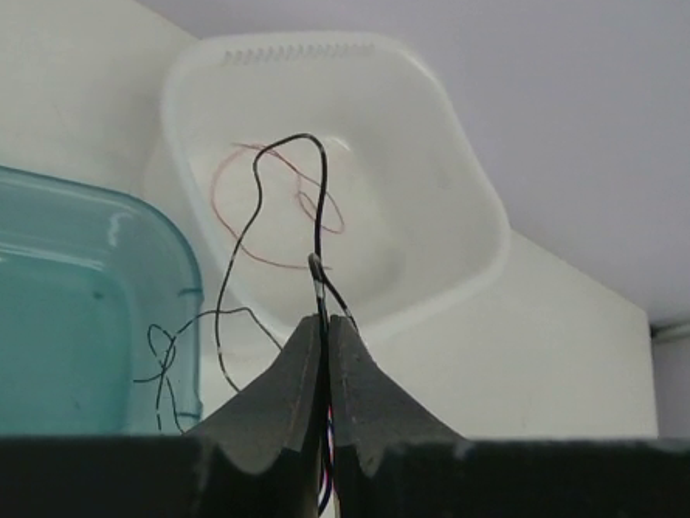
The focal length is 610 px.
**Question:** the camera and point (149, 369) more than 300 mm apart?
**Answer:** yes

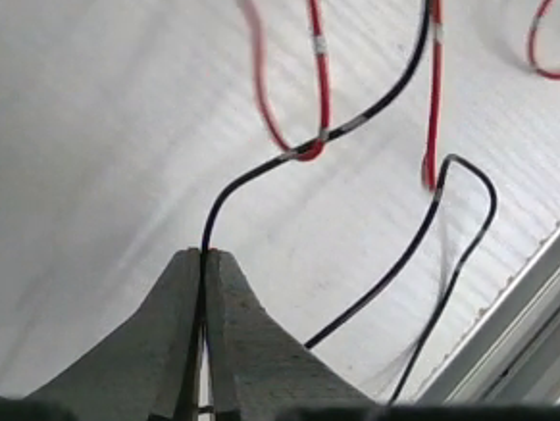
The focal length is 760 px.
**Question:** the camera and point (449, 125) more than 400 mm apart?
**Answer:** no

